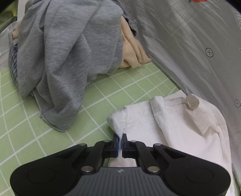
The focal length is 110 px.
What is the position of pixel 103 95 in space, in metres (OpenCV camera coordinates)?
(-0.031, -0.027, 0.208)

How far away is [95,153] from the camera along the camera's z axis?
78mm

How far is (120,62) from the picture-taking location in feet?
0.66

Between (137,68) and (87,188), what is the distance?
0.999ft

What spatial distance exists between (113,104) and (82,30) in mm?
136

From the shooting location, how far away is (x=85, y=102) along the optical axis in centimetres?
18.7

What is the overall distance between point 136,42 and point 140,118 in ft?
0.65

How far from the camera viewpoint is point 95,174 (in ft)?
0.18

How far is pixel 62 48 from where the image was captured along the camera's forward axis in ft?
0.32

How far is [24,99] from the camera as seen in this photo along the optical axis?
0.14 meters

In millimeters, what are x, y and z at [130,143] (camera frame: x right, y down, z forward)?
(10, 34, 109)

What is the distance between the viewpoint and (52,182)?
0.137 feet

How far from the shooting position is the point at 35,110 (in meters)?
0.14

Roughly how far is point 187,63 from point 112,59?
10.35 inches

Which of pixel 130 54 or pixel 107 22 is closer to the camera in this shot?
pixel 107 22

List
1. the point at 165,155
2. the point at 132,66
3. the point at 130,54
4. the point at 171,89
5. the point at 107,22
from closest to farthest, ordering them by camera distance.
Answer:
1. the point at 165,155
2. the point at 107,22
3. the point at 130,54
4. the point at 132,66
5. the point at 171,89

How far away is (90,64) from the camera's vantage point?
0.15 m

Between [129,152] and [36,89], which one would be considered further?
[36,89]

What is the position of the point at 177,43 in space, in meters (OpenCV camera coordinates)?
(0.184, -0.214, 0.281)

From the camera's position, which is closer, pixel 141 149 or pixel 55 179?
pixel 55 179

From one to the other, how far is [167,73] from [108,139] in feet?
0.98

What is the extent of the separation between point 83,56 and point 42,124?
115mm

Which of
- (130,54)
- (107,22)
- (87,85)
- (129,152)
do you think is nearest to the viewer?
(129,152)
